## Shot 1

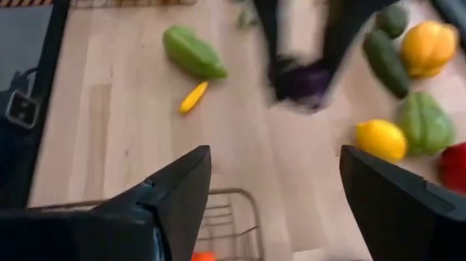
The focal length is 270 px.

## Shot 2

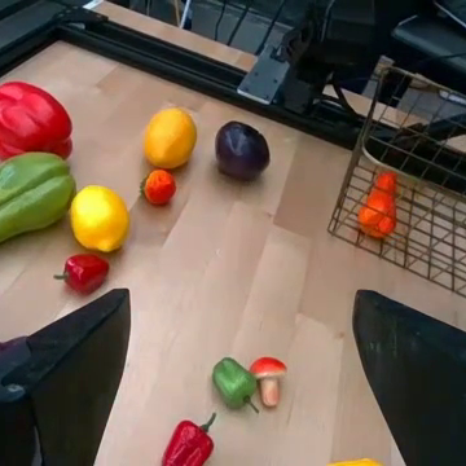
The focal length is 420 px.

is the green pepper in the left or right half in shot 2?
Left.
